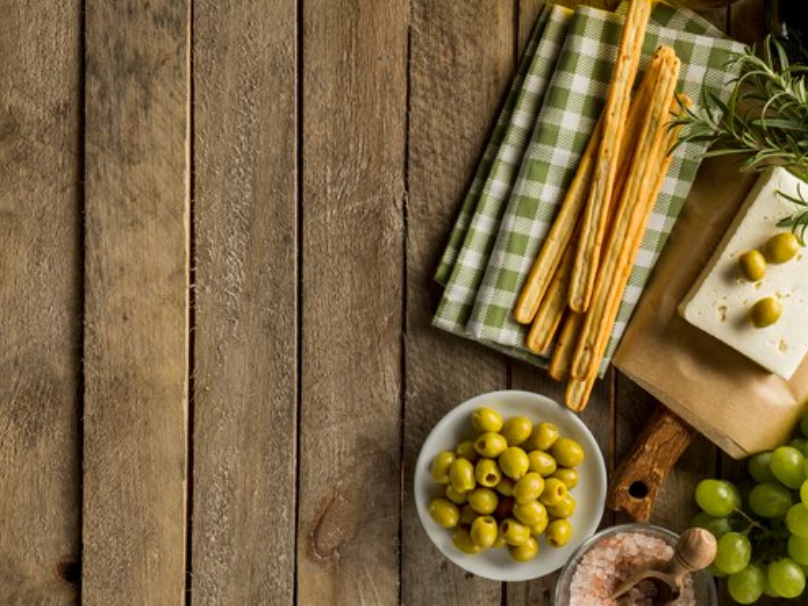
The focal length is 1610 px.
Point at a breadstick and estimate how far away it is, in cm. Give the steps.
Pixel: (625, 231)
Opposite edges: (572, 408), (674, 54)
Apparent span = √((674 - 572)² + (408 - 54)²) = 368 px
Actual span ≈ 19.7 cm
Depth = focal length · actual span / apparent span = 1610 · 19.7 / 368 = 86.2 cm
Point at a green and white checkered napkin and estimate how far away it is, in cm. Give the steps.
Pixel: (551, 164)
Opposite edges: (456, 331), (659, 7)
Apparent span = √((659 - 456)² + (331 - 7)²) = 382 px
Actual span ≈ 20.7 cm
Depth = focal length · actual span / apparent span = 1610 · 20.7 / 382 = 87.2 cm
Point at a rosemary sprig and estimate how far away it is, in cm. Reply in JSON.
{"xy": [798, 133], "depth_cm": 83.9}
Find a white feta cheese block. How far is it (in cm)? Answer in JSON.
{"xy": [779, 280], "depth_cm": 85.0}
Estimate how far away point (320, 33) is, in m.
0.88
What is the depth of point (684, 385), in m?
0.87
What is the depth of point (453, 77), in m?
0.89
